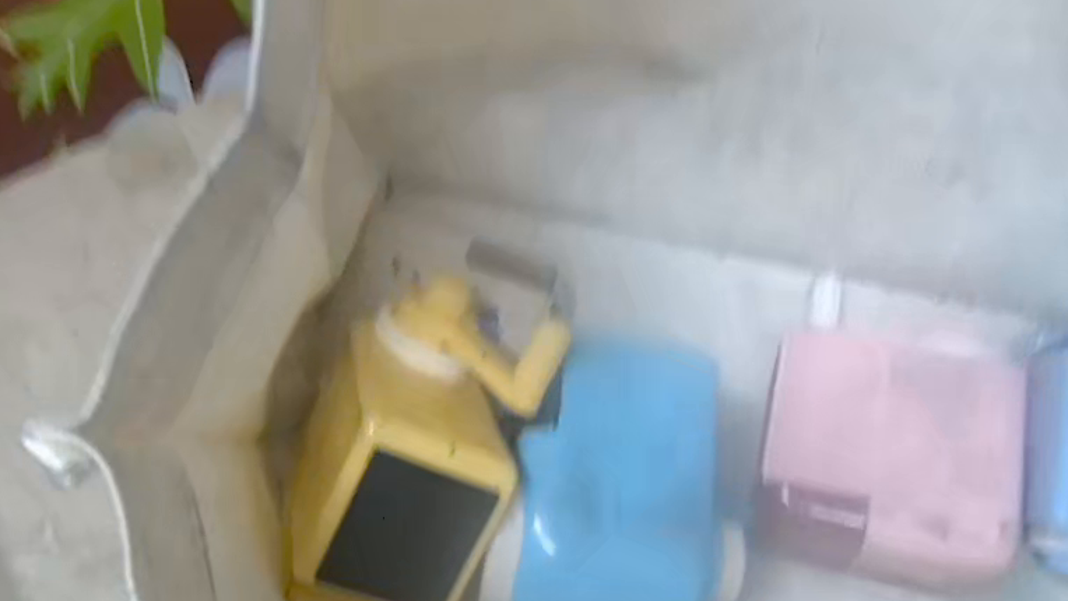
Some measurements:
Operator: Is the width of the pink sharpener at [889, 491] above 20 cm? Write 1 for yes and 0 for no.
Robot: 0
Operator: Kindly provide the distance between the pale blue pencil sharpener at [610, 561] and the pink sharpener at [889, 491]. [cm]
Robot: 9.2
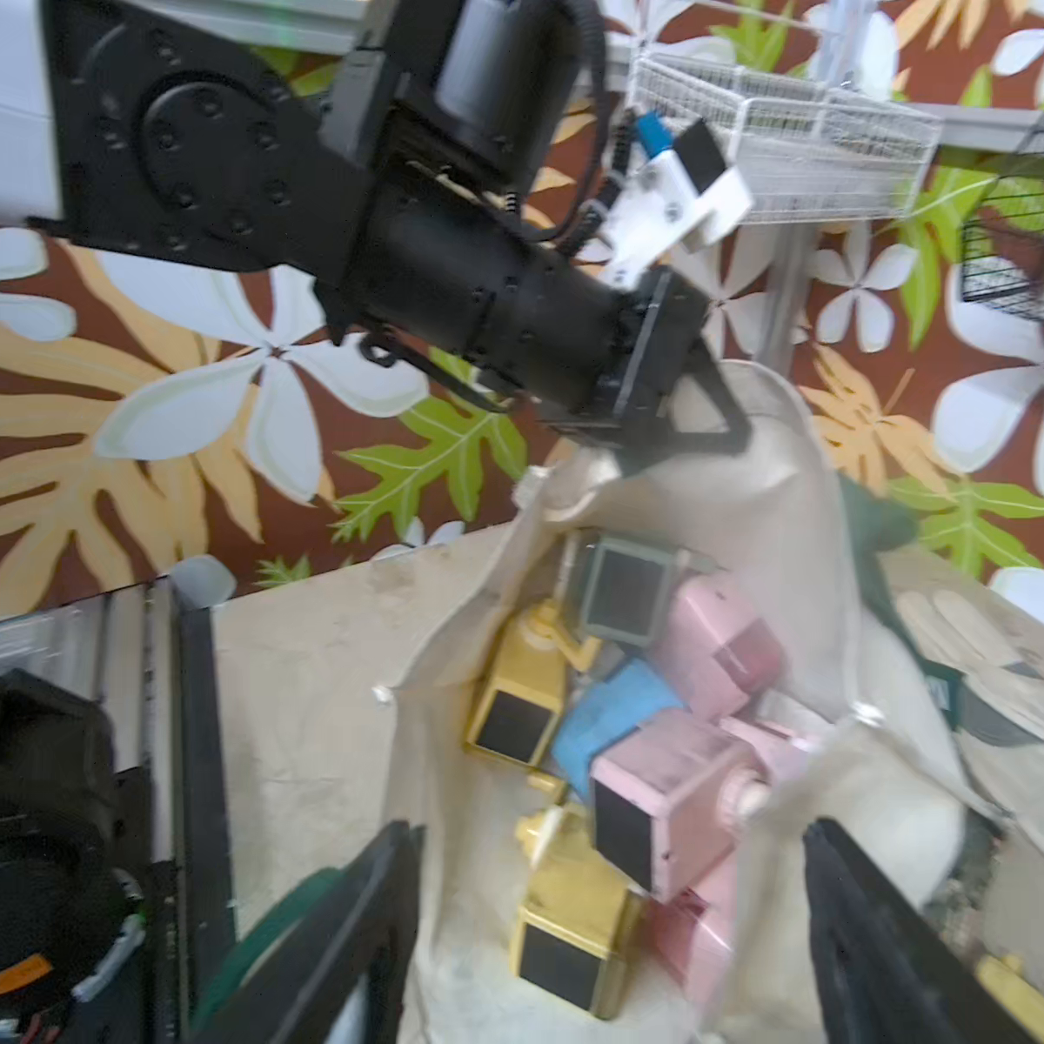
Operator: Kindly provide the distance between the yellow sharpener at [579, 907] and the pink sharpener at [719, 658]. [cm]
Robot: 15.0
